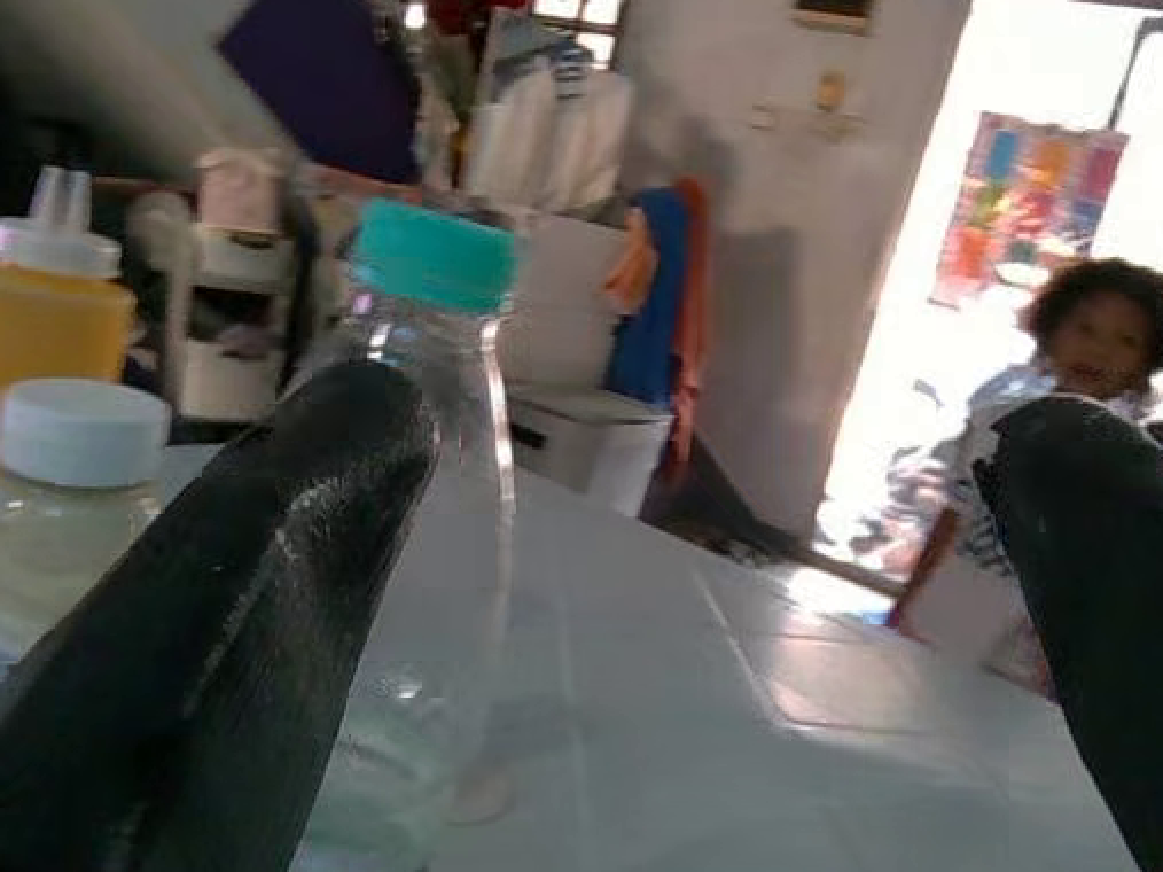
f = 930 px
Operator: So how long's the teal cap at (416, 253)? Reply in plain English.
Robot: Based on the photo, the length of the teal cap at (416, 253) is estimated at 2.8 centimeters.
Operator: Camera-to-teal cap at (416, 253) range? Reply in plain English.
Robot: The distance between the lens and the teal cap at (416, 253) is 16.0 centimeters.
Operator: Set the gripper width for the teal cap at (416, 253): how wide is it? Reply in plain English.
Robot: The breadth of the teal cap at (416, 253) is about 1.5 centimeters.
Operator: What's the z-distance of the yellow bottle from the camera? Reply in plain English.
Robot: The image puts the yellow bottle at a depth of 31.6 centimeters.
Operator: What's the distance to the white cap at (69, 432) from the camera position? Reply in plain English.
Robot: From where the picture was taken, the white cap at (69, 432) is about 23.6 centimeters away.
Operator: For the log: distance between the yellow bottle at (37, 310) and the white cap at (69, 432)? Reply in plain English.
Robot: A string stretched from the yellow bottle at (37, 310) to the white cap at (69, 432) would measure 10.7 centimeters.
